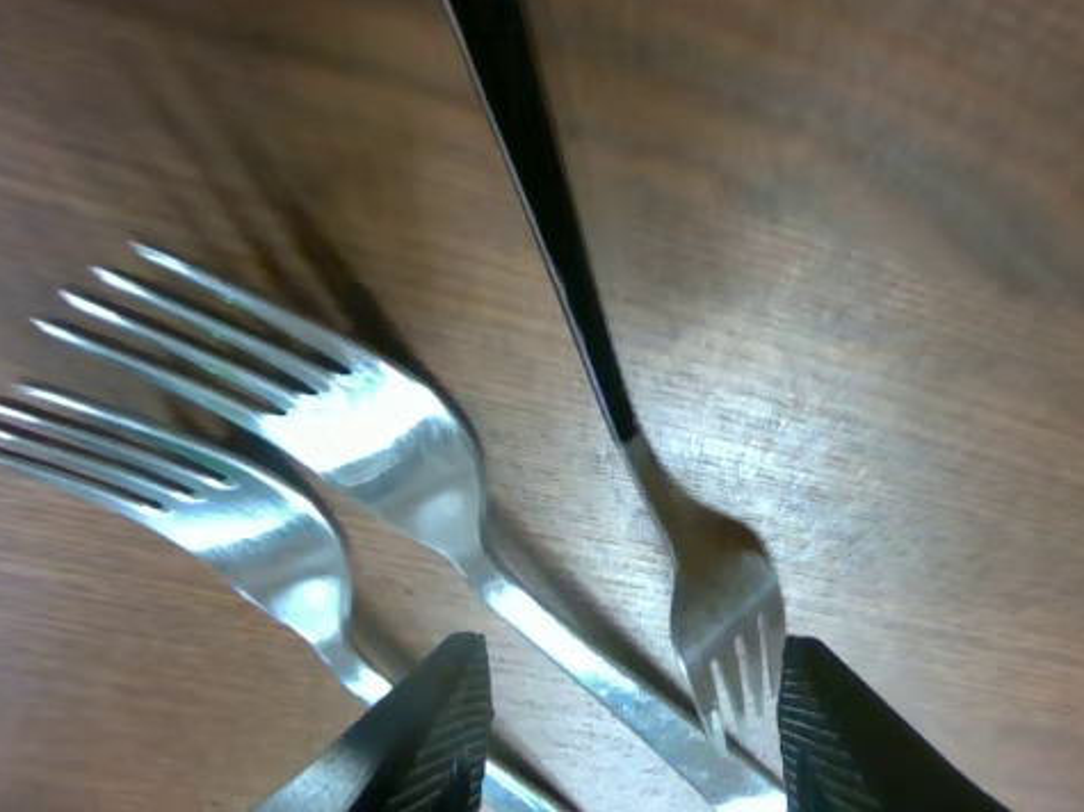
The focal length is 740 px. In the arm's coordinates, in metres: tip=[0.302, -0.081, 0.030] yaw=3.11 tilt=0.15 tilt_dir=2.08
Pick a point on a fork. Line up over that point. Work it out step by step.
Fork: at (117, 459)
Where the gripper would land: (607, 467)
Offset right in the image ~ -0.083 m
Offset up in the image ~ 0.004 m
Image right, in the arm's axes = (cos(yaw), sin(yaw)) = (cos(3.11), sin(3.11)) = (-1.000, 0.032)
Image up, in the arm's axes = (-sin(yaw), cos(yaw)) = (-0.032, -1.000)
Move = offset right * image right + offset up * image up = -0.083 * (-1.000, 0.032) + 0.004 * (-0.032, -1.000) = (0.083, -0.007) m
New position = tip + move = (0.302, -0.081) + (0.083, -0.007) = (0.385, -0.088) m
Length of the move = sqrt(0.083**2 + (-0.007)**2) = 0.083 m
Lined up before moving (within 0.02 m)? 0.083 >= 0.02, so no
